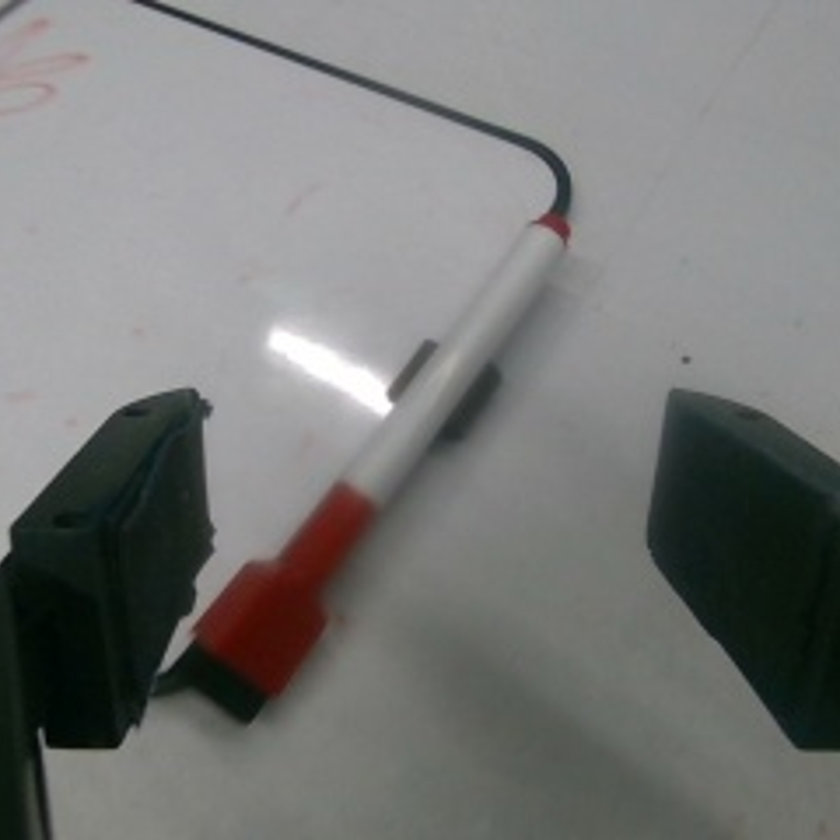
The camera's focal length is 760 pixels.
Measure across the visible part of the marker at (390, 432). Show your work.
Physical size ≈ 12.1 cm
Edges: (213, 698), (526, 229)
Apparent size = √((526 − 213)² + (698 − 229)²) = 564 px
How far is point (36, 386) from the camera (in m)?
0.17
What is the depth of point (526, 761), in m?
0.13
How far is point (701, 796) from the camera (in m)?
0.12
